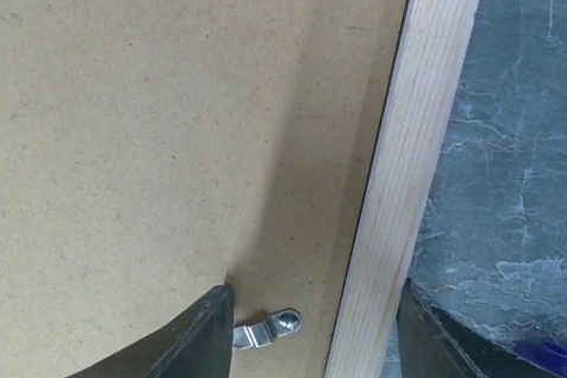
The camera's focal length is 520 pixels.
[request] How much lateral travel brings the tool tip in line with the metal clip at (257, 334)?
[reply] Left: 17 mm.
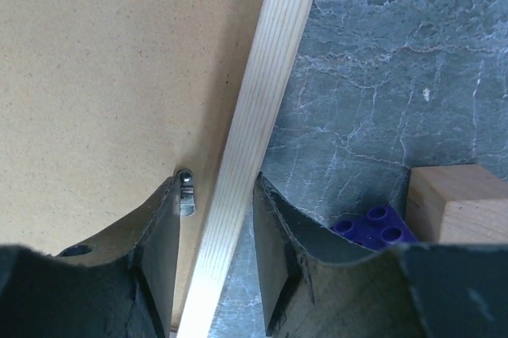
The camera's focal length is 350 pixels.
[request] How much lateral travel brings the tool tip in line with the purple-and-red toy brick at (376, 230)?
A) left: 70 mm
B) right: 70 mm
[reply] B)
